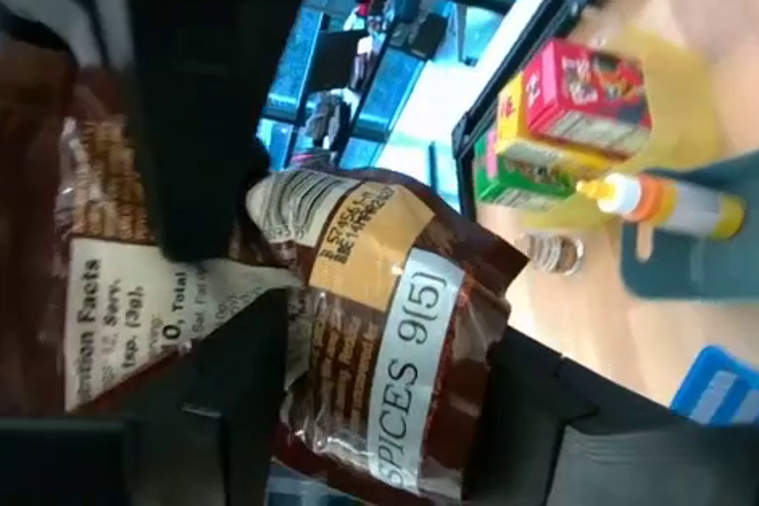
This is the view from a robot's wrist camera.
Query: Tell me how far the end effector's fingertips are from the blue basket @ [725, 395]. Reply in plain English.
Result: The distance separating the blue basket @ [725, 395] from the fingertips is 35.2cm.
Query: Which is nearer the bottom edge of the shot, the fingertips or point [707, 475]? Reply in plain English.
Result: Point [707, 475] is closer to the bottom edge than the fingertips.
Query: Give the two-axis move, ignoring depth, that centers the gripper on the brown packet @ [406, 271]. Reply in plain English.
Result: The alignment correction needed for the brown packet @ [406, 271] in the end effector's frame is 0.6cm to the right and 2.0cm up.
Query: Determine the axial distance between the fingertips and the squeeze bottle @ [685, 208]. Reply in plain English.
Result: The forward distance from the fingertips along the gripper's pointing direction to the squeeze bottle @ [685, 208] is 25.3cm.
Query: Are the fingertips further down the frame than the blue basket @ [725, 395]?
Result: No.
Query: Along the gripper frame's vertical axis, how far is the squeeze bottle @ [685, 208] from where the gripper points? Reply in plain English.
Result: The gripper's vertical error to the squeeze bottle @ [685, 208], expressed in its own frame, is 6.2cm down.
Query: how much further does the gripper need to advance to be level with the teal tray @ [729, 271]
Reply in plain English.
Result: Moving straight along its axis, the tool tip reaches the level of the teal tray @ [729, 271] after 24.6cm.
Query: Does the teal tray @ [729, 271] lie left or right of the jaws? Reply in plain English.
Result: To reach the teal tray @ [729, 271], the hand has to go right.
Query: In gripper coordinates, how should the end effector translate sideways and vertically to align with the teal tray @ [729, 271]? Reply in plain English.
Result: The sideways and vertical offset from the gripper's axis to the teal tray @ [729, 271] is 29.8cm to the right and 10.8cm down.
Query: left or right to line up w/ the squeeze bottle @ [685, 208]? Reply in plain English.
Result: Compared with the jaws, the squeeze bottle @ [685, 208] is off to the right.
